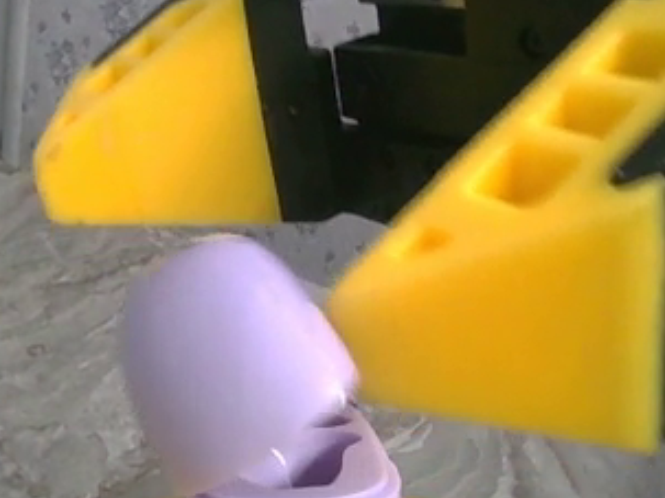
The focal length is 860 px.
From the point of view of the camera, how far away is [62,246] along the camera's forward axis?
0.729 metres

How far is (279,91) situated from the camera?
0.631 feet

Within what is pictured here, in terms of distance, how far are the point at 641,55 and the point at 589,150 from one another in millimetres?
21

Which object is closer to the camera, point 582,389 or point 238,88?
point 582,389

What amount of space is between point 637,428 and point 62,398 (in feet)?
1.667

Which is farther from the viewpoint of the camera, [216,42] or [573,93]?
[216,42]

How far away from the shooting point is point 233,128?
190 mm

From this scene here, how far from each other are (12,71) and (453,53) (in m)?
0.810

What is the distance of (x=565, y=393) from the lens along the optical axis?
9.8 centimetres

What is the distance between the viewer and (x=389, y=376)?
3.54 inches

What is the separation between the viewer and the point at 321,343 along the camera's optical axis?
3.03 inches

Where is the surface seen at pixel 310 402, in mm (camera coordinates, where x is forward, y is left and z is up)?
(76, 2, -13)

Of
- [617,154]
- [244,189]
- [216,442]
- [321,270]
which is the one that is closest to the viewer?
[216,442]

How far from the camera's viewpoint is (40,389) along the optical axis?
0.557m

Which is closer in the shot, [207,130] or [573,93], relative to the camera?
[573,93]

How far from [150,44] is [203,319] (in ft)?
0.420

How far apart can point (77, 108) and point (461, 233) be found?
117 millimetres

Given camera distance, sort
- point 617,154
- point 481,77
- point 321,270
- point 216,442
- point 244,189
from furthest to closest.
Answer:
point 321,270, point 244,189, point 481,77, point 617,154, point 216,442

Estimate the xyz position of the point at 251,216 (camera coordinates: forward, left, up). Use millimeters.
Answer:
(200, 19, 8)

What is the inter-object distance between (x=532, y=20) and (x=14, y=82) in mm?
835

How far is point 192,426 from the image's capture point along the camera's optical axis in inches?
2.97

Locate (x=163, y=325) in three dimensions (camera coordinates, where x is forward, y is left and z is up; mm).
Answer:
(78, 15, -7)

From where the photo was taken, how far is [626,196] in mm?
91
